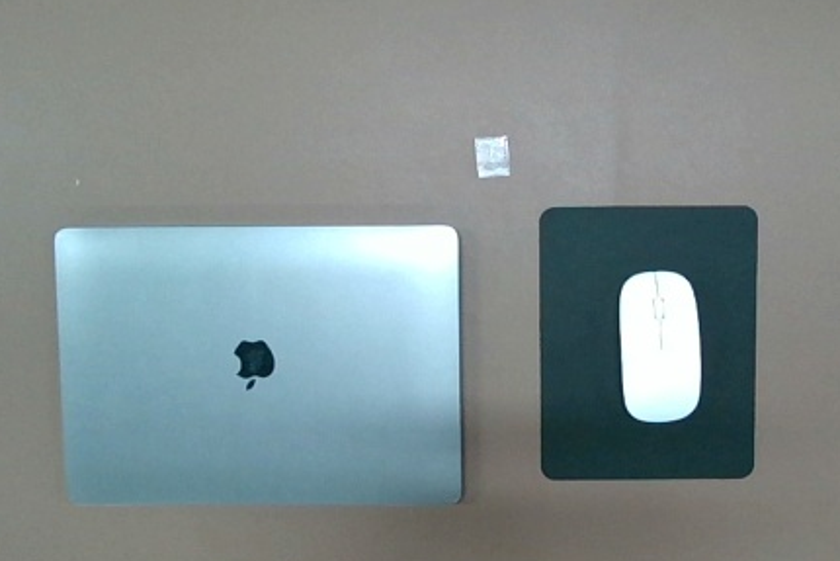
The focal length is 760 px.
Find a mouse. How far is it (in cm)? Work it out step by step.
Location: (661, 346)
Opposite edges: (660, 272), (660, 421)
Size in the image = 421 - 272 = 149 px
True size ~ 11.2 cm
Distance from the camera = focal length * true size / size in the image = 760 * 11.2 / 149 = 57.1 cm
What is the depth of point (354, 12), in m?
0.554
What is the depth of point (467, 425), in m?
0.578
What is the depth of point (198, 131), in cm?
56.3
